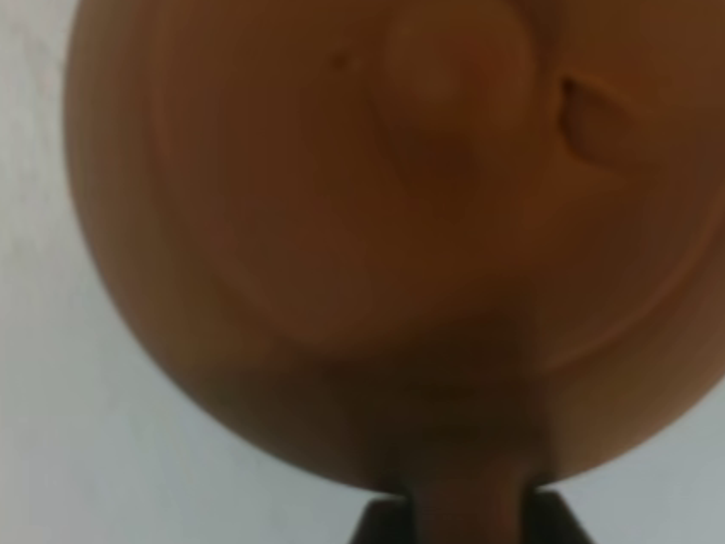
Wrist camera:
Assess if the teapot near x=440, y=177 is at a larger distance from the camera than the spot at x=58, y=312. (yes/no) No
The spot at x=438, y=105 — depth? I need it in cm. 15.9 centimetres, roughly.
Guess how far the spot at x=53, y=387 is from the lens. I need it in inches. Roughly 8.2 inches from the viewpoint.
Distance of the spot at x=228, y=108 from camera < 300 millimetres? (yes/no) Yes
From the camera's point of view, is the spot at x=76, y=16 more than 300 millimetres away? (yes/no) No
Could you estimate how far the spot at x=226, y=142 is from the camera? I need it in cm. It's 15.9 centimetres away.
